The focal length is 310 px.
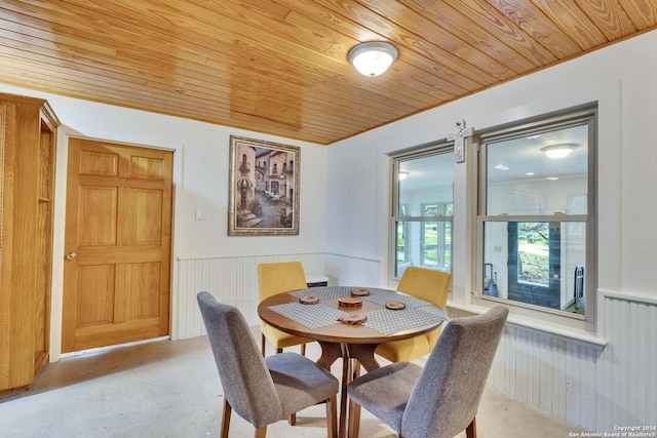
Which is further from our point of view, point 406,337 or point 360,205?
point 360,205

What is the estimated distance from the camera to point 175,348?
290 cm

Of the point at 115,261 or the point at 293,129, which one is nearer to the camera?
the point at 115,261

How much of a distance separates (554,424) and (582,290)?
82cm

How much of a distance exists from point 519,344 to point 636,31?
76.2 inches

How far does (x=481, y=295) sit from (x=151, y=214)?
10.1 feet

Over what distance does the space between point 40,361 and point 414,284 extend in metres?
2.95

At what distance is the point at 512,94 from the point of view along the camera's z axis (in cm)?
218

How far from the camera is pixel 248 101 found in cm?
268

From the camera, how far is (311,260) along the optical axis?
397 cm

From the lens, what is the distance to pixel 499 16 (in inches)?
60.2

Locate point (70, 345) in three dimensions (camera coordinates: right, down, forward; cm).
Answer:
(-227, 111, 271)

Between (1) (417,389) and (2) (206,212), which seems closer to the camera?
(1) (417,389)

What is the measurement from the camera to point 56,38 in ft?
5.84

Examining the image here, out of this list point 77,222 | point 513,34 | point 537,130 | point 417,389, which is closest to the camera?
point 417,389

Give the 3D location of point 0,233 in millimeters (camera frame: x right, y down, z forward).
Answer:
(-2133, 93, 2010)

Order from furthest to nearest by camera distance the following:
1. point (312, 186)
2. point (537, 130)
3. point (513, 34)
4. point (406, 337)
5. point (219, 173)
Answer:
1. point (312, 186)
2. point (219, 173)
3. point (537, 130)
4. point (513, 34)
5. point (406, 337)

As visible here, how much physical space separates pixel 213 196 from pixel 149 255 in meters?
0.84

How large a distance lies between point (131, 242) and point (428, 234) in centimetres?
282

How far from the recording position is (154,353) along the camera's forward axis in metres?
2.78

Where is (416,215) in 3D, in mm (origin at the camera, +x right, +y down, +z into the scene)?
(858, -30, 3021)

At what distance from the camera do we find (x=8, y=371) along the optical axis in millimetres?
2049

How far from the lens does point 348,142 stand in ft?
12.2
